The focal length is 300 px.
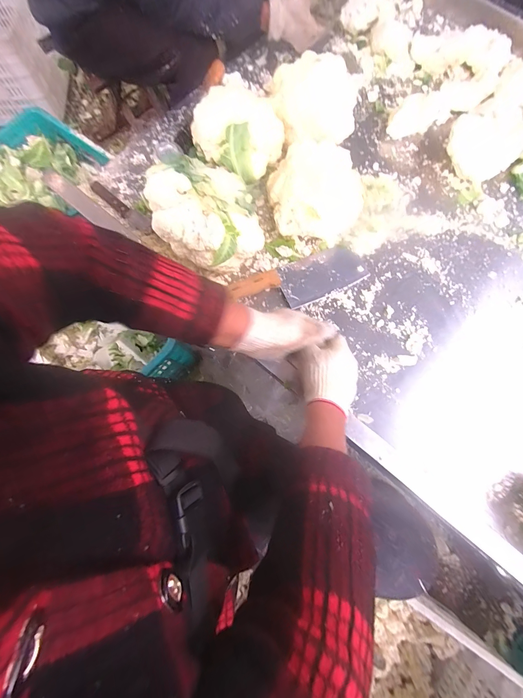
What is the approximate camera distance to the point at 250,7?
58.7 centimetres

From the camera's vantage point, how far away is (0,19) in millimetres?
1136

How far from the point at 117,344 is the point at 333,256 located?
0.580 m

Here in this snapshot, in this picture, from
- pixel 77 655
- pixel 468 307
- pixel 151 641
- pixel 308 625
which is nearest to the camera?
pixel 77 655

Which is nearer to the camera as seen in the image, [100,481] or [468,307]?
[100,481]

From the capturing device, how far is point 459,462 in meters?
0.496

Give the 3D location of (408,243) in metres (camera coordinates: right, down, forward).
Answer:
(0.305, -0.219, 0.620)

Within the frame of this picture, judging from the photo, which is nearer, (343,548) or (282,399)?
(343,548)

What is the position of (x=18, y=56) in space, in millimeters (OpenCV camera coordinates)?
(-746, -898, 920)

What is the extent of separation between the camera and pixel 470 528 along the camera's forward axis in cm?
44.0

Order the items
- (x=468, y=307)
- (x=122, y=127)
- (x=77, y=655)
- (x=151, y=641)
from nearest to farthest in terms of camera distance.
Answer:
(x=77, y=655)
(x=151, y=641)
(x=468, y=307)
(x=122, y=127)

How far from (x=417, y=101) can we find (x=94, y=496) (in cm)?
86.6

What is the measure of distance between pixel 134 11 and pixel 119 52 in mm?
116

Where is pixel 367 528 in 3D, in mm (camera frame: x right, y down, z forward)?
(96, 161, 270)

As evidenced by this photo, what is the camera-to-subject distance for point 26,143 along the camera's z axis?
2.508ft

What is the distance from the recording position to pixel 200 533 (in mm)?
239

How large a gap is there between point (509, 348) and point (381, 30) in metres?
0.793

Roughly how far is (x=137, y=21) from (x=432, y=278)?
815 mm

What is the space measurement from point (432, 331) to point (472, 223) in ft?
0.878

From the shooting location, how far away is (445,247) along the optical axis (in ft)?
2.031

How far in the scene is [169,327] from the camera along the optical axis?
1.197ft

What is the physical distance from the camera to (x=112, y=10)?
63.8 centimetres

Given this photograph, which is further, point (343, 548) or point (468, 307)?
point (468, 307)
